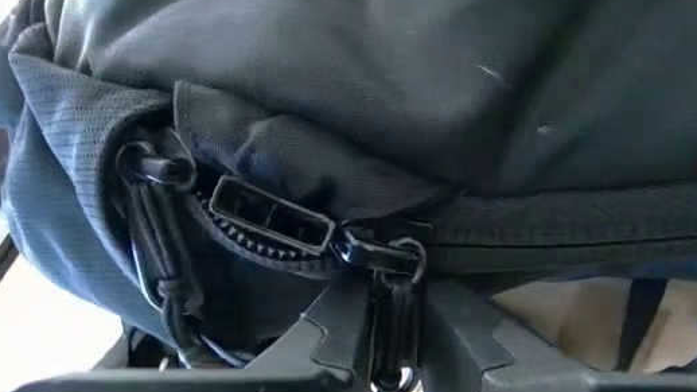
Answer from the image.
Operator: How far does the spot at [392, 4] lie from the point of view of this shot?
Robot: 0.107 meters from the camera.
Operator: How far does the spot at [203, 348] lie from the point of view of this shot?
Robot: 0.105 meters from the camera.
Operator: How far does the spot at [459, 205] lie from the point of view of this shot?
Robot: 0.100 meters from the camera.
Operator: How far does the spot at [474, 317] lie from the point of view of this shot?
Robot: 0.074 meters from the camera.
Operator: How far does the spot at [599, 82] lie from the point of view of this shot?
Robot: 0.101 meters from the camera.
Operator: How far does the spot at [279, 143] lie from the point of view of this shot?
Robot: 0.099 meters from the camera.
